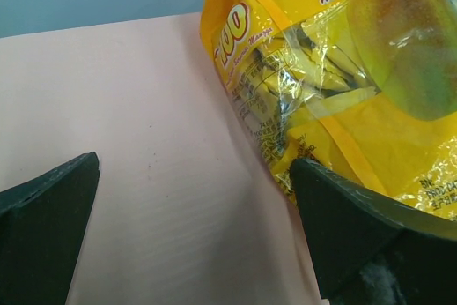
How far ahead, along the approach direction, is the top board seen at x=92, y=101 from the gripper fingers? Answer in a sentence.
In the pointing direction, the distance still to close between the jaws and the top board seen at x=92, y=101 is 0.039 metres.
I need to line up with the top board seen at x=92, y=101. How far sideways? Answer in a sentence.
To be in line with the top board seen at x=92, y=101, the fingertips should slide 0.052 metres left.
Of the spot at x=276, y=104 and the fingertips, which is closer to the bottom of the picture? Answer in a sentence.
The fingertips are nearer the bottom of the picture than the spot at x=276, y=104.
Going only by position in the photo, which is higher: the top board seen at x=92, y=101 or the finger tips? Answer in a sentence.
In the photo, the top board seen at x=92, y=101 appears higher than the finger tips.
